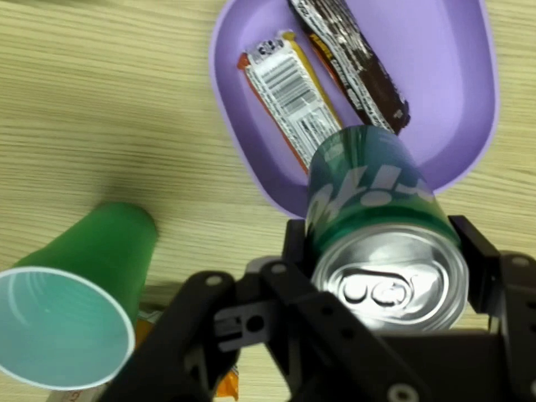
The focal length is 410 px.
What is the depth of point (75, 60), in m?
0.287
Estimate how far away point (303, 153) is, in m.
0.293
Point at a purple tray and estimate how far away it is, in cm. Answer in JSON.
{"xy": [445, 73], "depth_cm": 30.3}
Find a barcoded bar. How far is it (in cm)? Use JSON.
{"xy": [295, 95], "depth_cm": 27.5}
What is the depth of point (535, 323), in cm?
8.6
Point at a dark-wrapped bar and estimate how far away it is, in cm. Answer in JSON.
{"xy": [355, 64], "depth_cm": 26.6}
